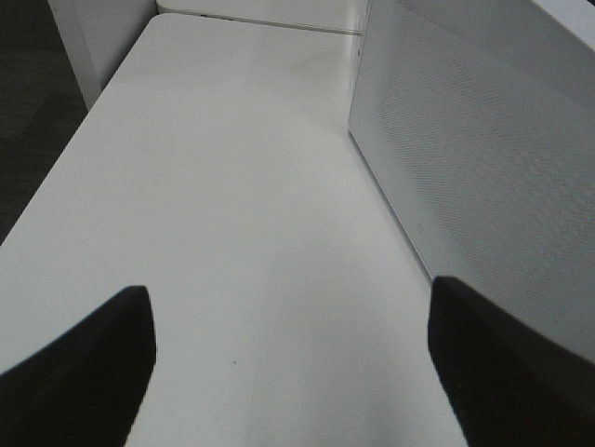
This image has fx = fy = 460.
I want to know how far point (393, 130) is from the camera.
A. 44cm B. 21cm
A
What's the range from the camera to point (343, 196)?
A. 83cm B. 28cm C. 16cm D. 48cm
D
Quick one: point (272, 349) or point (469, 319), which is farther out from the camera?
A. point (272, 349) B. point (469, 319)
A
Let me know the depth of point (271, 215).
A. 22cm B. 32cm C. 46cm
C
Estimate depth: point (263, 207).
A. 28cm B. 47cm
B
